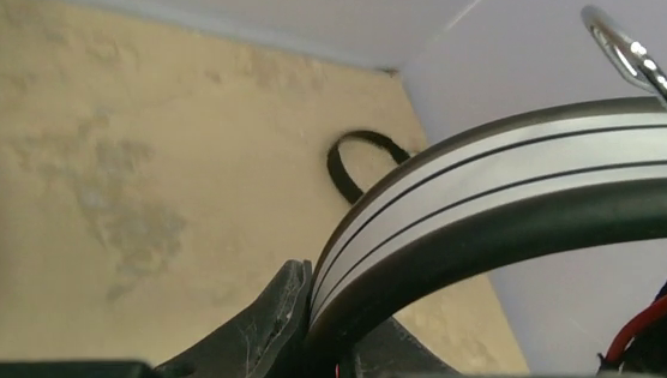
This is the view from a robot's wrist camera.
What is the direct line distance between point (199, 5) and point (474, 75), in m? Around 0.46 m.
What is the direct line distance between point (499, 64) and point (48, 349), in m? Around 0.73 m.
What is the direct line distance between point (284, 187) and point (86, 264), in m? Around 0.25 m.
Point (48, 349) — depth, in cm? Depth: 40 cm.
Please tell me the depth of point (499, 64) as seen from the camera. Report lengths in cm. 83 cm.
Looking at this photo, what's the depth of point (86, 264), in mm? That's 447 mm.
